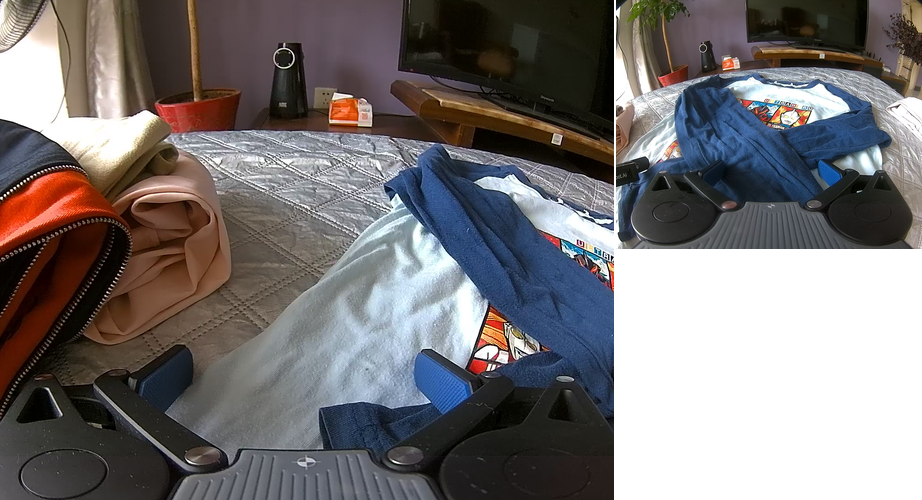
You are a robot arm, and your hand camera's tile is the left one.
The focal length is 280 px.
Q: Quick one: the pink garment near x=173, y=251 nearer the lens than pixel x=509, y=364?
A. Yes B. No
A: B
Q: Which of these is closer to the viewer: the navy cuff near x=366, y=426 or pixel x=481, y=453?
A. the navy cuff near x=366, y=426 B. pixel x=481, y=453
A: B
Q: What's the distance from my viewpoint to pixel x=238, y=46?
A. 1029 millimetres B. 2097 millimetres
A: A
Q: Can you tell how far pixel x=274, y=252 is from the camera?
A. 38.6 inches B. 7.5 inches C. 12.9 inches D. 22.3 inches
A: B
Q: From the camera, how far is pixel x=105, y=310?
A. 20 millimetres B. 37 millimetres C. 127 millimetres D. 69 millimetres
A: C
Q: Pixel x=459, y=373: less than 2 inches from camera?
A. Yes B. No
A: B
